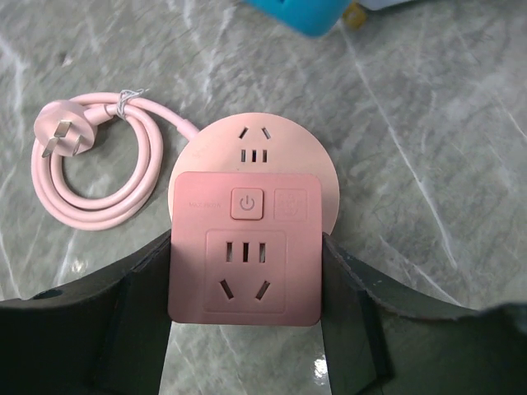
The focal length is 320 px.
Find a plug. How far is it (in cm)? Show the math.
Position in the image: (64, 127)
Endpoints: (72, 101), (74, 155)
Apparent size = √((74 - 72)² + (155 - 101)²) = 54 px
Physical size ≈ 3.6 cm
Distance = focal length × physical size / apparent size = 320 × 3.6 / 54 = 21.3 cm
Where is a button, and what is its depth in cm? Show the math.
Position in the image: (248, 199)
Endpoints: (231, 204), (263, 204)
Apparent size = 263 - 231 = 32 px
Physical size ≈ 1.2 cm
Distance = focal length × physical size / apparent size = 320 × 1.2 / 32 = 12.0 cm
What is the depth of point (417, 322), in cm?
5.0
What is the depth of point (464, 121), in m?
0.215
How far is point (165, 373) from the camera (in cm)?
20.4
